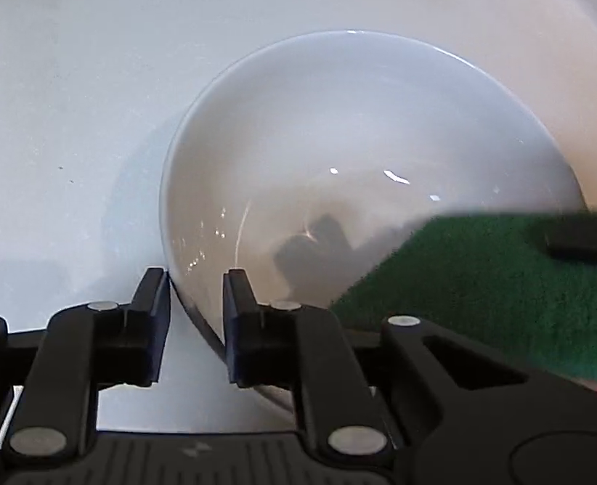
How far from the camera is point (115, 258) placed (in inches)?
9.13

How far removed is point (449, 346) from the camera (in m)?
0.091

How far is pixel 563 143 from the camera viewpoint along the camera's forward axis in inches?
12.13

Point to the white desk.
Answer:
(54, 61)

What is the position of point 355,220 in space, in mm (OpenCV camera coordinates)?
(23, -9, 217)

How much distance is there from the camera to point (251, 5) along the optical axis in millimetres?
316

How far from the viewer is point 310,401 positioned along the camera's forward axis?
73 mm

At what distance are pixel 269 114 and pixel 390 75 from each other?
0.050m

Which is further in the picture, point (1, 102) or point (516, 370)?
point (1, 102)

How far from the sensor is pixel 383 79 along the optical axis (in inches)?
8.01

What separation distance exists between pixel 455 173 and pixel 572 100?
18.0 cm

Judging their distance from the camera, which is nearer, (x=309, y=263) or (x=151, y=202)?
(x=309, y=263)

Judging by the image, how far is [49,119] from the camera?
10.08 inches

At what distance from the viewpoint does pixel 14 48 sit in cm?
27.3

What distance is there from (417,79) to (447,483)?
0.566 feet

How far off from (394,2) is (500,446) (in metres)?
0.334

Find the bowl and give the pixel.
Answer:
[354,147]

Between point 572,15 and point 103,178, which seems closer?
point 103,178

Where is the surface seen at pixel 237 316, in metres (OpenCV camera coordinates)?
(-0.012, 0.015, 0.109)
